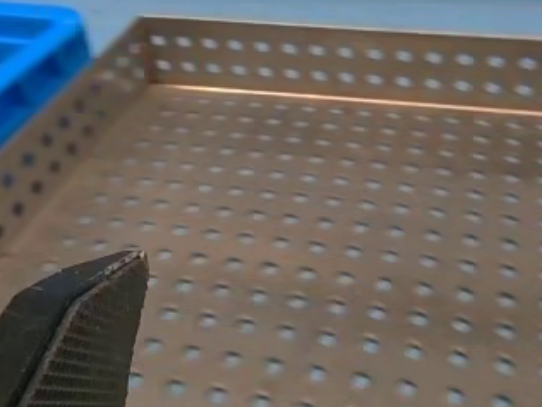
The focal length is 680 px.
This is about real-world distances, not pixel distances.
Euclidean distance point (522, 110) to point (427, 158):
7 centimetres
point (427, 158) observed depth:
37 centimetres
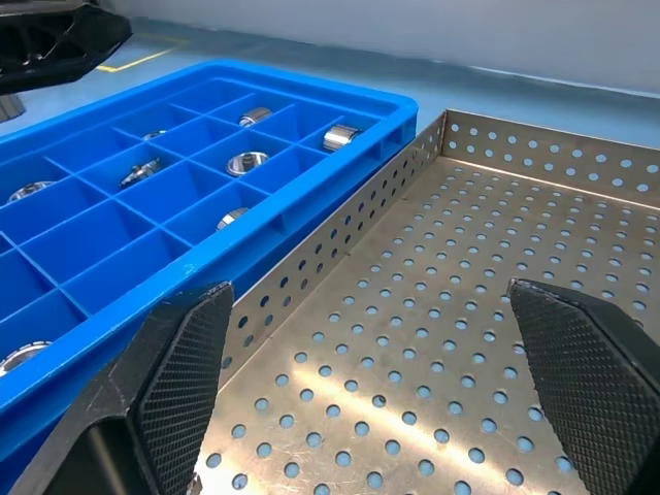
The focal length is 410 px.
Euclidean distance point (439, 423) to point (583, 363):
16 centimetres
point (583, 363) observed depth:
7 centimetres
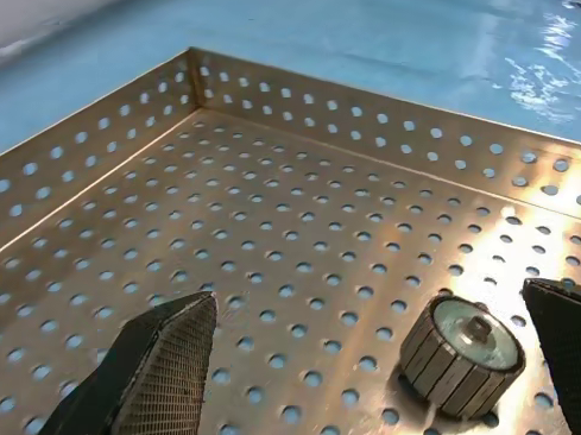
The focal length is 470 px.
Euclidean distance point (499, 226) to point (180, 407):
21 centimetres
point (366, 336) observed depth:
20 centimetres
